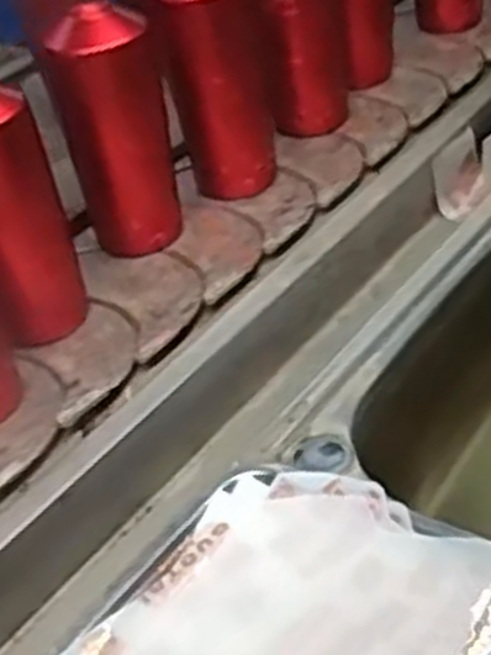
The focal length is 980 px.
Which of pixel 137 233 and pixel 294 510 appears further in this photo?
pixel 137 233

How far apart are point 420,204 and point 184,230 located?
0.688 ft

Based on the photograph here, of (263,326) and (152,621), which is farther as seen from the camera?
(263,326)

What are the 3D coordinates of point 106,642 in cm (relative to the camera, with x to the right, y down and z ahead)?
(-7.8, 17.6, 54.6)

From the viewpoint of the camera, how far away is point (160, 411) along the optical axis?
0.69 metres

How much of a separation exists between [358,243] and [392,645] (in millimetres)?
389

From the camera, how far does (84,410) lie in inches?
26.89

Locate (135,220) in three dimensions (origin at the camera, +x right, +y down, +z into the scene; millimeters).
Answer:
(-88, -85, 819)

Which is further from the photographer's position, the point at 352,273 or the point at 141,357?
the point at 352,273

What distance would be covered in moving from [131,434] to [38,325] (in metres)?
0.14

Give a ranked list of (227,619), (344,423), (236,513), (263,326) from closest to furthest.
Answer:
(227,619) < (236,513) < (344,423) < (263,326)

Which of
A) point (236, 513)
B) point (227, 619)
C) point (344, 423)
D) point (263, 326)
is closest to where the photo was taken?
point (227, 619)

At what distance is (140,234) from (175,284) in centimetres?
6.0

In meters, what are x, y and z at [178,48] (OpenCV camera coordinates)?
(-0.052, -0.224, 0.828)

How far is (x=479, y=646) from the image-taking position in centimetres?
49.3

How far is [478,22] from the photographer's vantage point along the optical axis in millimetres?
1095

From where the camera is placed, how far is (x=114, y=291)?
80.6 centimetres

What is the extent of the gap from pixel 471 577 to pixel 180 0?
513 mm

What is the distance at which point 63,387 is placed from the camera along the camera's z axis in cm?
70.2

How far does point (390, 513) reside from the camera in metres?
0.57

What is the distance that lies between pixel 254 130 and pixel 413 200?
0.498 ft

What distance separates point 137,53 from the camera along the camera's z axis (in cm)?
76.8

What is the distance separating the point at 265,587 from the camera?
55.8cm
